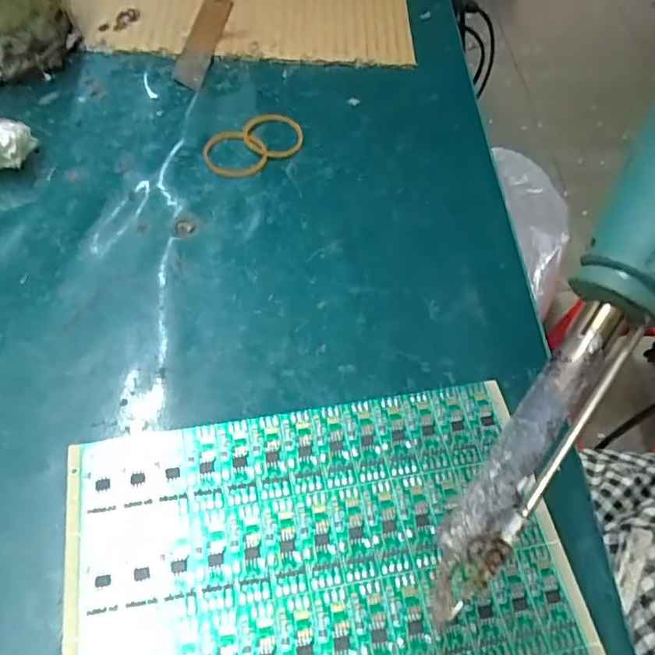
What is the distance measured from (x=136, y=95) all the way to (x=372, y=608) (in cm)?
28.6

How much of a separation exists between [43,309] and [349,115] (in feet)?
0.624

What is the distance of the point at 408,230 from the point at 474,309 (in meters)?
0.055

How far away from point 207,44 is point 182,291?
0.580ft

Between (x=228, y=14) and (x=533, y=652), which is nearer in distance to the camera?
(x=533, y=652)

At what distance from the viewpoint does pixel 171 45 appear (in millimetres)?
359

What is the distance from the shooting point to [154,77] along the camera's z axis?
1.142ft

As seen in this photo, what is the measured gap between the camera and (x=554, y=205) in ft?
2.370

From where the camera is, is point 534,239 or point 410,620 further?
point 534,239

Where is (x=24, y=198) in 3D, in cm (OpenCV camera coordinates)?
(-14.3, -6.1, 29.0)

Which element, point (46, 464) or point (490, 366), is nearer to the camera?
point (46, 464)

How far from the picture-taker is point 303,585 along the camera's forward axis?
20.2cm

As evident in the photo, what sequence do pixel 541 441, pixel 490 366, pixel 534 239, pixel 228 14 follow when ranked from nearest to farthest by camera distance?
pixel 541 441, pixel 490 366, pixel 228 14, pixel 534 239

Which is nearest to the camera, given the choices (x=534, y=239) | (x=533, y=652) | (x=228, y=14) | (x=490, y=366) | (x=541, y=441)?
(x=541, y=441)

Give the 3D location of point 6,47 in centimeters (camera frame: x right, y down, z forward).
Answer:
(-16.6, -14.5, 31.7)

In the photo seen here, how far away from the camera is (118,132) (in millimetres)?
320

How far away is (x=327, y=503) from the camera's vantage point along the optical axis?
0.713 ft

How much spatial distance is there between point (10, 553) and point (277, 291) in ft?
0.458

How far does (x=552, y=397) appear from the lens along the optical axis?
0.172 m

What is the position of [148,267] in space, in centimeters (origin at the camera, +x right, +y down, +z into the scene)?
(-7.9, -2.6, 27.1)

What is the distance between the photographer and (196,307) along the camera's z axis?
0.261 metres

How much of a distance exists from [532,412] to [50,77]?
0.312m

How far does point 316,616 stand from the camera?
197 millimetres
